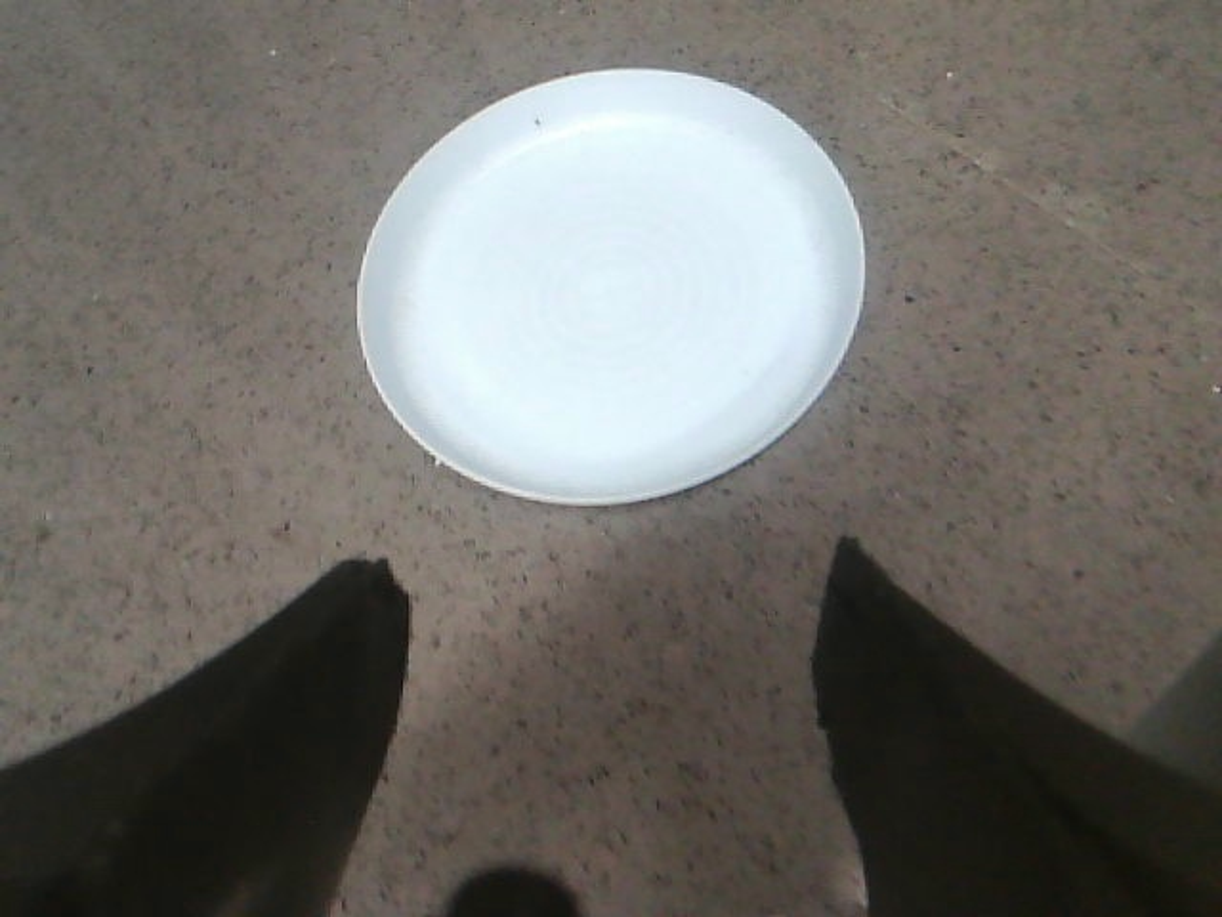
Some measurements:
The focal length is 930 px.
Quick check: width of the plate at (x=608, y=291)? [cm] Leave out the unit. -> 18.2
